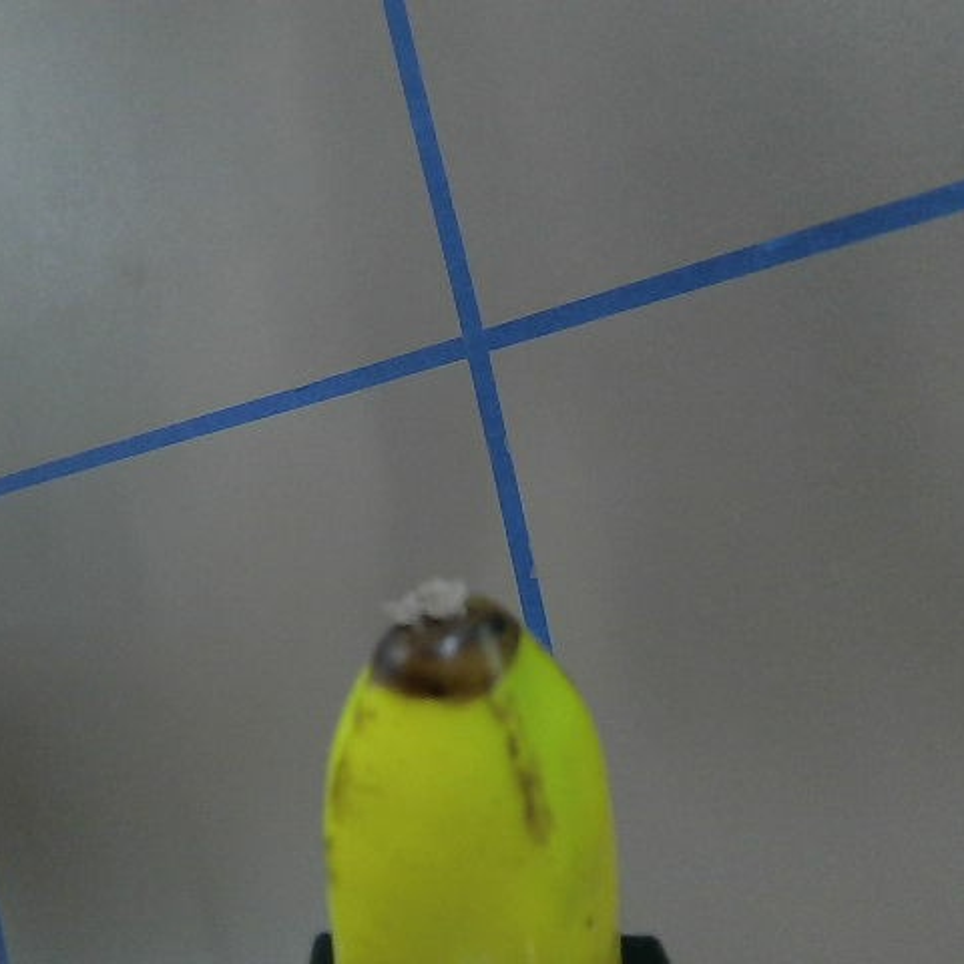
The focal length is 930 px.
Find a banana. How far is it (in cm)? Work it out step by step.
Pixel: (470, 832)
Endpoints: (328, 773), (605, 773)
Apparent size = 605 − 328 = 277 px
Actual size ≈ 3.4 cm
Distance from the camera = focal length × actual size / apparent size = 930 × 3.4 / 277 = 11.4 cm
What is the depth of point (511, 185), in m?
0.395
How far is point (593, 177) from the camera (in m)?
0.378
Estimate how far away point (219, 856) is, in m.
0.494
